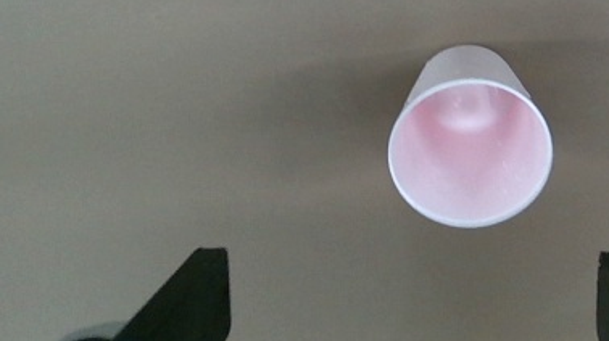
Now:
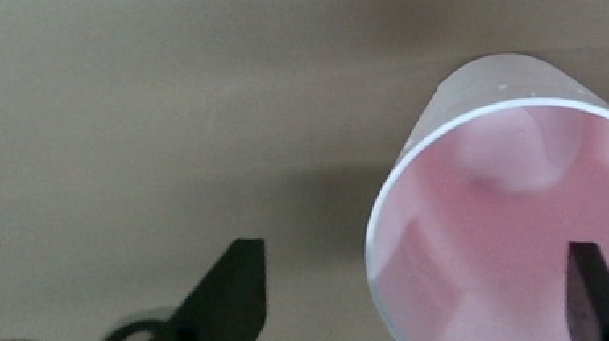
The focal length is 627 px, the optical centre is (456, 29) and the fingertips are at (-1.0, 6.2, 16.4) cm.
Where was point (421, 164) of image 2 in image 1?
[418, 105]
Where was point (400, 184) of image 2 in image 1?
[405, 119]
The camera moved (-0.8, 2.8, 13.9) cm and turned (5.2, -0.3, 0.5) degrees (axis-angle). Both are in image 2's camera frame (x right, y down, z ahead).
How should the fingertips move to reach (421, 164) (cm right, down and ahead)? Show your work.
Same point in image 1: (418, 105)
Lens distortion: small
Corrected for the turn = (418, 105) rotated by (-5.2, 0.3, -0.5) degrees = (422, 164)
Disparity in x = 422 − 421 = 1 px, too small to triangulate
Depth by eye ≈ 20.3 cm
Right of the camera = (x − centre x) × depth ÷ focal length = (421 − 456) × 20.3 ÷ 627 = -1.1 cm
Down from the camera = (y − centre y) × depth ÷ focal length = (164 − 29) × 20.3 ÷ 627 = 4.4 cm
From the fingertips = (right, down, depth) − fingertips = (-1.1, 4.4, 20.3) − (-1.0, 6.2, 16.4) = (-0.1, -1.8, 3.9) cm
If I closed now, would that point be between the fingertips? no
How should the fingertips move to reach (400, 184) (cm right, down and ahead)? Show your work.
Same point in image 1: (405, 119)
Lens distortion: small, but the parallax is too slight for a reliable depth
Depth by eye ≈ 16.8 cm
Right of the camera = (x − centre x) × depth ÷ focal length = (400 − 456) × 16.8 ÷ 627 = -1.5 cm
Down from the camera = (y − centre y) × depth ÷ focal length = (184 − 29) × 16.8 ÷ 627 = 4.2 cm
From the fingertips = (right, down, depth) − fingertips = (-1.5, 4.2, 16.8) − (-1.0, 6.2, 16.4) = (-0.5, -2.0, 0.4) cm
If I closed now, would that point be between the fingertips? no
